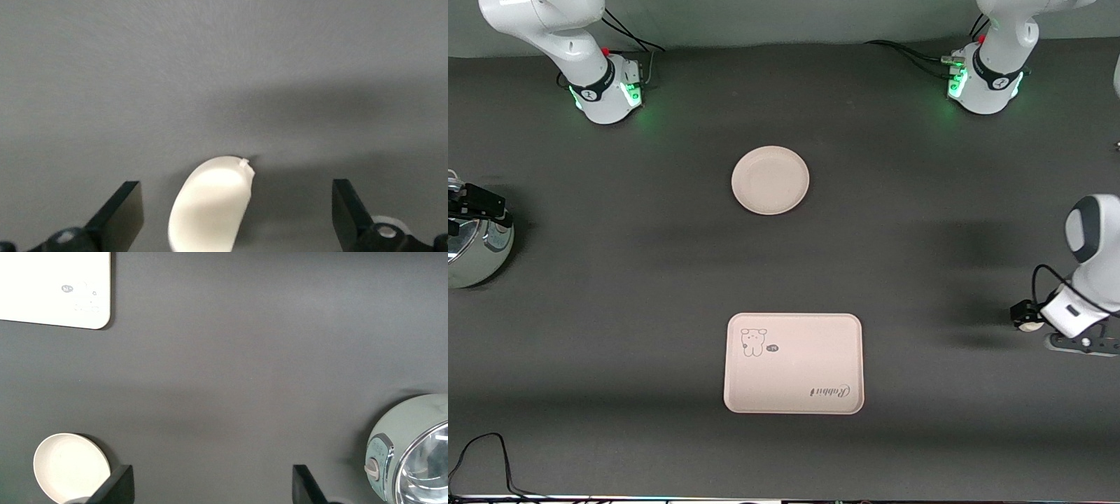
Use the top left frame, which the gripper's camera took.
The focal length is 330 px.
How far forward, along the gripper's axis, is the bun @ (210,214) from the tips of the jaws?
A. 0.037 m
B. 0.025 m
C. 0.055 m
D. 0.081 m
B. 0.025 m
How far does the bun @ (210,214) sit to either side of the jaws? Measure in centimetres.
Left by 1.8 cm.
